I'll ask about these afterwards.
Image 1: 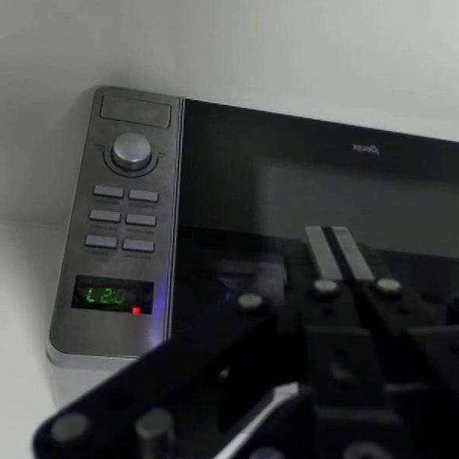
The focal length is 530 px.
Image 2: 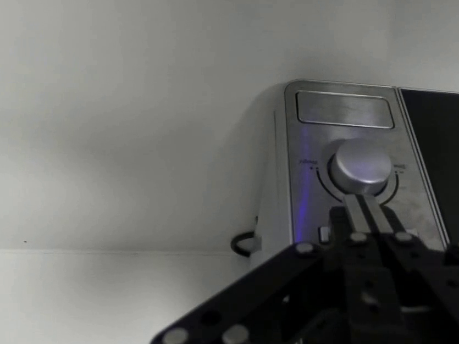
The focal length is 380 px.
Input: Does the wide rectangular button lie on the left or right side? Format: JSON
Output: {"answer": "right"}
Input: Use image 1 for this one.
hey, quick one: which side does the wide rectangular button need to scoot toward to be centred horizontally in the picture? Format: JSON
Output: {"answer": "right"}
